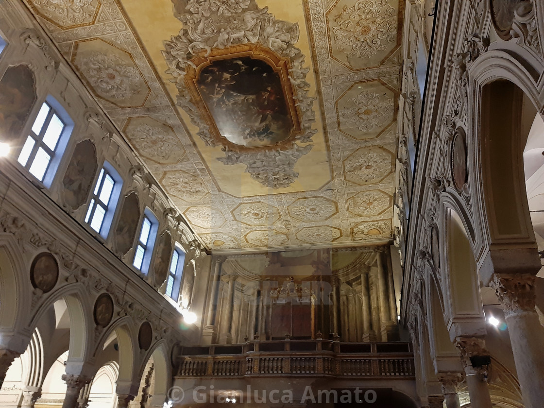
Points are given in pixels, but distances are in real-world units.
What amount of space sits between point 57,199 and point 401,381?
11.7 meters

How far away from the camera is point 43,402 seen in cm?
1609

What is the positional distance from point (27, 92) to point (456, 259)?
9.25 meters

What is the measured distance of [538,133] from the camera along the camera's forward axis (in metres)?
7.96

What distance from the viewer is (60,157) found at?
1052 centimetres

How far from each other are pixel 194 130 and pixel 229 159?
1592mm

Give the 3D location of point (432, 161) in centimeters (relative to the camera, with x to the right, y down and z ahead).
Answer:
(273, -73, 745)

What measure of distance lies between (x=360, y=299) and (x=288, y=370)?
475 centimetres

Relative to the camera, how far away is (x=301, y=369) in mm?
14773

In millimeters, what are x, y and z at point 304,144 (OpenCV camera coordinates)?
(961, -1744, 12812)

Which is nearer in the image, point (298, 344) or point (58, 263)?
point (58, 263)

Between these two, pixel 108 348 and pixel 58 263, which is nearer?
pixel 58 263

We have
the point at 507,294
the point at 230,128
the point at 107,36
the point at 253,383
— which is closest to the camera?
the point at 507,294

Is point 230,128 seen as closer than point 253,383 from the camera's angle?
Yes

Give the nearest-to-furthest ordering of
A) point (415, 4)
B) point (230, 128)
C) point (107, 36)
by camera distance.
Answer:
point (415, 4), point (107, 36), point (230, 128)

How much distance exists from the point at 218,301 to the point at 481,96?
15634mm

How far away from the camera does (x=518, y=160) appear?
16.0 ft

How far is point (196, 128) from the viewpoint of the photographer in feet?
40.9

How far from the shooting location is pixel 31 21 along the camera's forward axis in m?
9.38

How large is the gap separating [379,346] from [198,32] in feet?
38.4

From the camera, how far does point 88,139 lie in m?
11.6

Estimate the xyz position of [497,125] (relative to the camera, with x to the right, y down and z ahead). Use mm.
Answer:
(2490, -871, 4824)

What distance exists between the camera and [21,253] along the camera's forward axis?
29.7 feet
